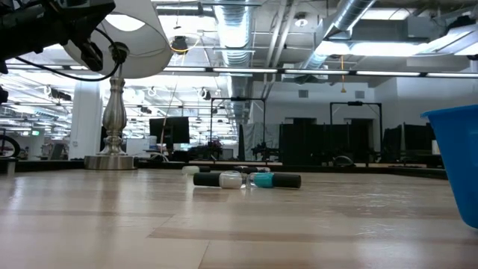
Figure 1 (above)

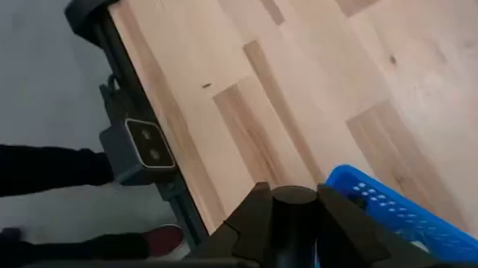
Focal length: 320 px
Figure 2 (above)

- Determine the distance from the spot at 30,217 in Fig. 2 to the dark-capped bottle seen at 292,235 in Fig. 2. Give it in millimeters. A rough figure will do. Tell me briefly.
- approx 1489 millimeters
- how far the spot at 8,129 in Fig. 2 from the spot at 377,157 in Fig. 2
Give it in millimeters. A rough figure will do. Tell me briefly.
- Around 1564 millimeters.
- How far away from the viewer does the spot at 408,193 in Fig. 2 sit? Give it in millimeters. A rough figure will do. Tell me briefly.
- Roughly 227 millimeters from the viewpoint.
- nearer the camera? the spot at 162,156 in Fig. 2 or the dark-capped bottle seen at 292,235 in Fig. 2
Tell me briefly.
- The dark-capped bottle seen at 292,235 in Fig. 2.
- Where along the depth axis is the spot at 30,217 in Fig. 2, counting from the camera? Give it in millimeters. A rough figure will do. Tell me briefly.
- About 1288 millimeters from the camera.
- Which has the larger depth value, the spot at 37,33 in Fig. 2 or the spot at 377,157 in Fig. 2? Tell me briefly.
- Looks like the spot at 37,33 in Fig. 2.
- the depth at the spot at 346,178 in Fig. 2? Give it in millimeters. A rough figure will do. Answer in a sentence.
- The depth is 198 millimeters.
